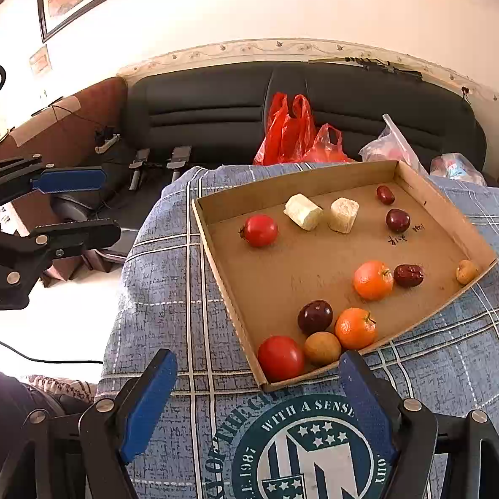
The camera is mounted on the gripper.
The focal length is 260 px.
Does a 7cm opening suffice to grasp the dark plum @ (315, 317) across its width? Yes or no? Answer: Yes.
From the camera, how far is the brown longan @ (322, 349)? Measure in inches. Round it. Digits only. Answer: 7
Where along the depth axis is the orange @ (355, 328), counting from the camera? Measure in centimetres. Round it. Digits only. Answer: 18
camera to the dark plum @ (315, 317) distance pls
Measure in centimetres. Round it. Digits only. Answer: 19
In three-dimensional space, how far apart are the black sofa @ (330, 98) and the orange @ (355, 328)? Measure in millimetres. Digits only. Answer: 1061
